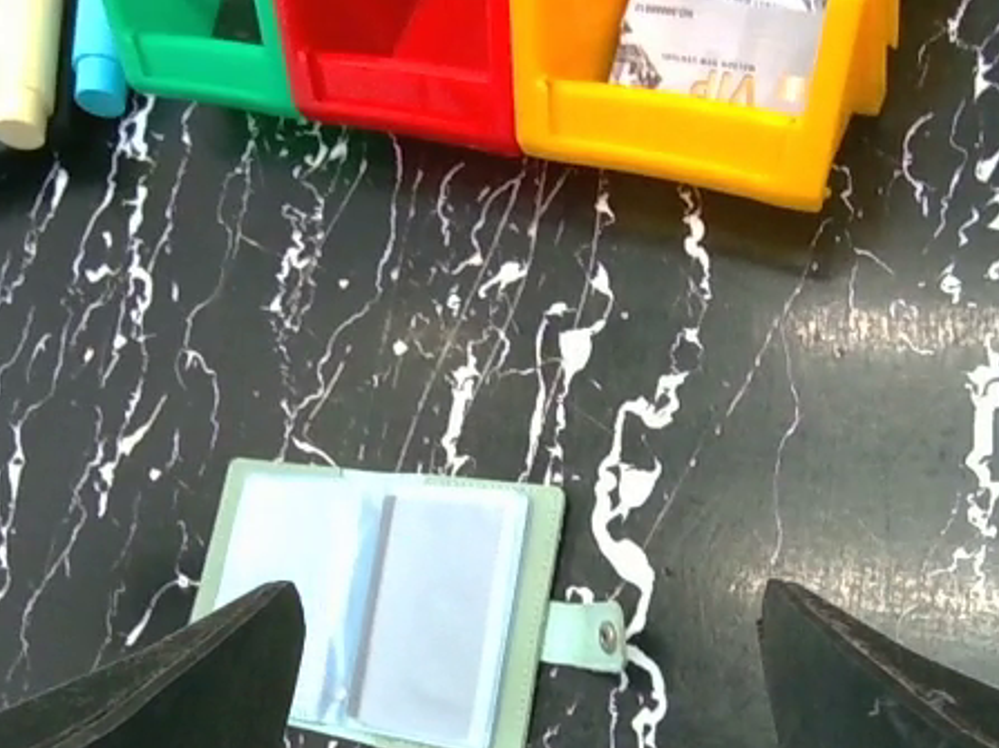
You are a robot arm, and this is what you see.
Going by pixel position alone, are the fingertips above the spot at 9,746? yes
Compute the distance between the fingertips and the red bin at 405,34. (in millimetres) 362
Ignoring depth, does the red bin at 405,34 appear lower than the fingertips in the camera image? no
